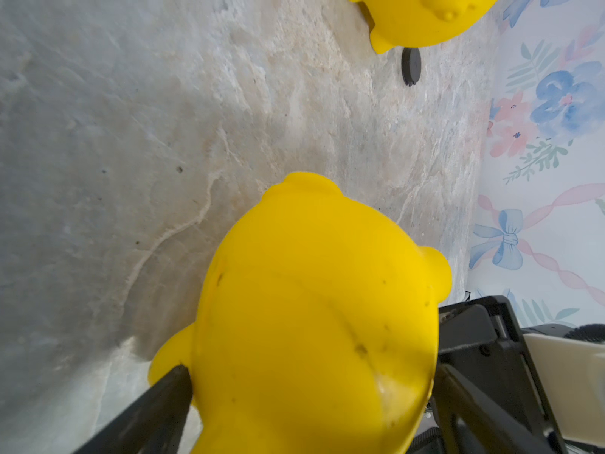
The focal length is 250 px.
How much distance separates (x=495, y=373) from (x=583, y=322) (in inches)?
25.33

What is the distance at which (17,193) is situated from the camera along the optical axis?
8.4 centimetres

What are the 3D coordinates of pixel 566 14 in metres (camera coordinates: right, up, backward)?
(0.559, 0.421, -0.517)

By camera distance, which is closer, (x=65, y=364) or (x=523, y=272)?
(x=65, y=364)

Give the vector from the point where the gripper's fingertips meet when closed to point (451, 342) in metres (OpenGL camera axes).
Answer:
(0.080, -0.010, -0.045)

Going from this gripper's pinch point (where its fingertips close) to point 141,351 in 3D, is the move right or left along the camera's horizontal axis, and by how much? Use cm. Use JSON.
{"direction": "left", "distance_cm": 7.5}

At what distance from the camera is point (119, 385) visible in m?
0.109

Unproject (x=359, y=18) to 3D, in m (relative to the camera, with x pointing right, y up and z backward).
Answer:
(0.044, 0.149, -0.194)

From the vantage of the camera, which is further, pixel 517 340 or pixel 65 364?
pixel 517 340

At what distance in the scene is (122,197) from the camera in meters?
0.103

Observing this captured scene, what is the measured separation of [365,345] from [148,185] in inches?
4.02

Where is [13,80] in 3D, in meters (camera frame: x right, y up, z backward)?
(-0.086, 0.041, -0.081)

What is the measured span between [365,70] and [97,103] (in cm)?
18.6

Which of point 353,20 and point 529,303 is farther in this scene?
point 529,303

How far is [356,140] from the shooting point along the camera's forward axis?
210mm

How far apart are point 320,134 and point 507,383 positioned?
182mm

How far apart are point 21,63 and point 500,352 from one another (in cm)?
23.9

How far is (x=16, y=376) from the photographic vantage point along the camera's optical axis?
0.088 meters

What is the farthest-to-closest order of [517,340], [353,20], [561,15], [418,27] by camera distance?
[561,15] → [353,20] → [418,27] → [517,340]

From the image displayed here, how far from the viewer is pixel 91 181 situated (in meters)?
0.096

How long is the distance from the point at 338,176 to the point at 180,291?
0.133 meters

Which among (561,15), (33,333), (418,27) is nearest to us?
(33,333)

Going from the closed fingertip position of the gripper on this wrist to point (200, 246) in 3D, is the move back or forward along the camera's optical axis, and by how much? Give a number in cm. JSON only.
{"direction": "forward", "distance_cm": 3.3}

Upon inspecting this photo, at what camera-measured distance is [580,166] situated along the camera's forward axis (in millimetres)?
515

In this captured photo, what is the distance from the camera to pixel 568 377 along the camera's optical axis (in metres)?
0.124

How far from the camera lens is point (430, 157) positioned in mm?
339

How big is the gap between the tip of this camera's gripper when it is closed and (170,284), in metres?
0.074
